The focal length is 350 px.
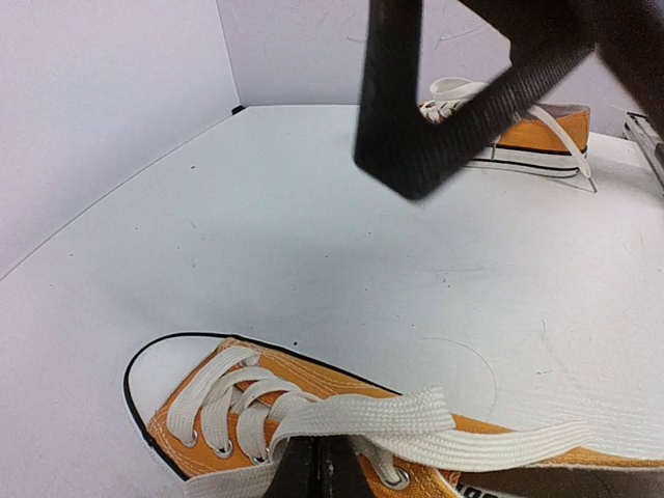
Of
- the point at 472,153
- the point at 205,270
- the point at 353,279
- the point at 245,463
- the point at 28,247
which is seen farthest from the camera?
the point at 28,247

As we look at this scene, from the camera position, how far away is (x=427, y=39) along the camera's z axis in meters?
0.470

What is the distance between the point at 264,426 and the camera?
0.114 m

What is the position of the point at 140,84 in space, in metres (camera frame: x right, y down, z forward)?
(-0.317, -0.275, 0.516)

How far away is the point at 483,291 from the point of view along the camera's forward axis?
216 millimetres

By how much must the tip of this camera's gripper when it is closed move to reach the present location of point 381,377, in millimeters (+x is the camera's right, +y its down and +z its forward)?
(31, 21, 88)

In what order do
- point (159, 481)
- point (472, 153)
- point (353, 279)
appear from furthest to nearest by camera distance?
point (353, 279), point (159, 481), point (472, 153)

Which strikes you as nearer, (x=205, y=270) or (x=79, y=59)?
(x=205, y=270)

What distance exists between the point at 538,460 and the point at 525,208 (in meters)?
0.250

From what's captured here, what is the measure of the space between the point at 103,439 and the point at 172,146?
1.832 ft

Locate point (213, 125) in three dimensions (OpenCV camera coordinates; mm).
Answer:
(-229, -246, 686)

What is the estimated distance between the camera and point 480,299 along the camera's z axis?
211mm

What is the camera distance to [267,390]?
0.424 ft

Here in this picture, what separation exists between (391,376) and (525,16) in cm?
17.3

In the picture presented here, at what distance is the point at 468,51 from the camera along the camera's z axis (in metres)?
0.451

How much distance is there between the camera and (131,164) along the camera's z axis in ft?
1.771

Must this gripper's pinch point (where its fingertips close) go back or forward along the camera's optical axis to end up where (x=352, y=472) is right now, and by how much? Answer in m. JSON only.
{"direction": "back", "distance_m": 0.032}

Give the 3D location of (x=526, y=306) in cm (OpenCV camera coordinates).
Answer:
(13.0, 4.1, 19.8)

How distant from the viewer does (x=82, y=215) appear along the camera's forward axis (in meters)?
0.425

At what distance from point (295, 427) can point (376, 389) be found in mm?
73

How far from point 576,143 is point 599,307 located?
0.614ft

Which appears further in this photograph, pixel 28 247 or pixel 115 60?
pixel 115 60

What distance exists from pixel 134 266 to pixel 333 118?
367 mm

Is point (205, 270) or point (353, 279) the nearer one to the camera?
point (353, 279)

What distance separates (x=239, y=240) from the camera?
0.307 meters

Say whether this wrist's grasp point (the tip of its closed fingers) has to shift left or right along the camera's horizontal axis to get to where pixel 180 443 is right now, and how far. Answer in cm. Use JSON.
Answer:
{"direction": "left", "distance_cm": 6.0}

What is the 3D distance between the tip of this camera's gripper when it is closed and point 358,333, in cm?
11.7
